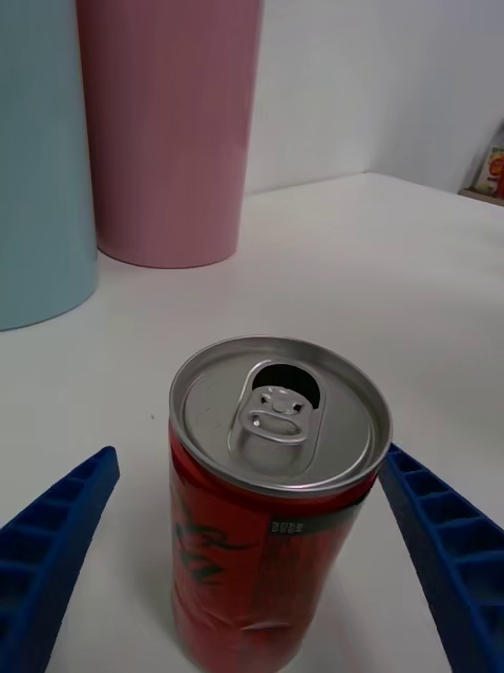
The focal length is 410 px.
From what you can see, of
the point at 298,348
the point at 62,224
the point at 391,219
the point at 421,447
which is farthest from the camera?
the point at 391,219

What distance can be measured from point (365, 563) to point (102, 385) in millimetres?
170

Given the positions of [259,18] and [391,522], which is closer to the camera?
[391,522]

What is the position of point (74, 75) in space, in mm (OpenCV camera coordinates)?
(-109, -162, 252)

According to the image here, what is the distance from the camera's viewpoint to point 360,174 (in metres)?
0.813

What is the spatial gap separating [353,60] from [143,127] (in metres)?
0.495

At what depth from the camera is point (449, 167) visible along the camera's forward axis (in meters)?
1.146

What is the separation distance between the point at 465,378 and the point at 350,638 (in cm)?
19.6

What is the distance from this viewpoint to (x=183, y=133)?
32.1 centimetres

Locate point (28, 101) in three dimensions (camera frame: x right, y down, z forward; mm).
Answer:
(-123, -131, 227)

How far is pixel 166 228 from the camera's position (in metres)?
0.362

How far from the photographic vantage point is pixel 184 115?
314mm

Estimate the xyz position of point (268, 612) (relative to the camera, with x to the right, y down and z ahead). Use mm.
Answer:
(5, 71, 106)

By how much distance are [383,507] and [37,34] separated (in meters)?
0.299

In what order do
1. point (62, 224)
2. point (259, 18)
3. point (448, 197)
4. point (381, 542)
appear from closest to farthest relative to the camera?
point (381, 542) < point (62, 224) < point (259, 18) < point (448, 197)

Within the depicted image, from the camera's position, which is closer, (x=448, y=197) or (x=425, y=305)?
(x=425, y=305)

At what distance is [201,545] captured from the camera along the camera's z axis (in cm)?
9.6

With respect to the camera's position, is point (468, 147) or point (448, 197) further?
point (468, 147)

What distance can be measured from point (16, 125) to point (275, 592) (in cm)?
25.8

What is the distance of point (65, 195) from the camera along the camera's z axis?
27.1cm

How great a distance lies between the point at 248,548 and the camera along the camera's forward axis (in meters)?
0.089

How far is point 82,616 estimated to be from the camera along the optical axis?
144 mm

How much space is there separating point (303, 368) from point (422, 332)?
0.253m
